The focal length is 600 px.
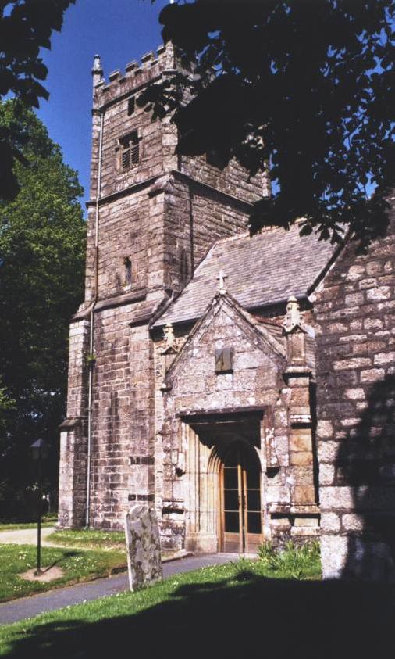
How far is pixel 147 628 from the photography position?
6.42m

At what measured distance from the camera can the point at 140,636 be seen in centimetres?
608

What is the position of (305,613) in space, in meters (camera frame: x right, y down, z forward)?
(1.11, 2.91, 6.12)

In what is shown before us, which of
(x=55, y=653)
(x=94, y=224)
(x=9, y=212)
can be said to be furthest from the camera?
(x=9, y=212)

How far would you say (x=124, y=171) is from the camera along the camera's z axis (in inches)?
878

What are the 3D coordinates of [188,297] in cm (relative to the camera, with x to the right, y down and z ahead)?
(-28, -99, 1845)

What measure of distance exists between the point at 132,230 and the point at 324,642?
17561 millimetres

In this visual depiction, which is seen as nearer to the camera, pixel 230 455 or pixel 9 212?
pixel 230 455

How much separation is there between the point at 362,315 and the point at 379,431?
1348 millimetres

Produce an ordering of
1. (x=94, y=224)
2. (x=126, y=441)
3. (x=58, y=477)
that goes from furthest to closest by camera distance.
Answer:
1. (x=58, y=477)
2. (x=94, y=224)
3. (x=126, y=441)

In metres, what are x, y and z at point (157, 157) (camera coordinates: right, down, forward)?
(-1.41, -6.03, 20.94)

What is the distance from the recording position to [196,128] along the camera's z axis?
14.3 feet

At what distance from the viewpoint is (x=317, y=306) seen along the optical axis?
732cm

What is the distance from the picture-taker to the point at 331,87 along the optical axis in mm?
4867

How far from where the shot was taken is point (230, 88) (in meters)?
4.39

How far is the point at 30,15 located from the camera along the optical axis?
164 inches

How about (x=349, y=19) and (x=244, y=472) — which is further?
(x=244, y=472)

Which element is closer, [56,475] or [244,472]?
[244,472]

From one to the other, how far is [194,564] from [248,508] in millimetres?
2071

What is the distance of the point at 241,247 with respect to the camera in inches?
779

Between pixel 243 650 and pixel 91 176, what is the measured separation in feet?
67.5

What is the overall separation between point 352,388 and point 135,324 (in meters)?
12.2

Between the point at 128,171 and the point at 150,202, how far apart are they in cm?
267
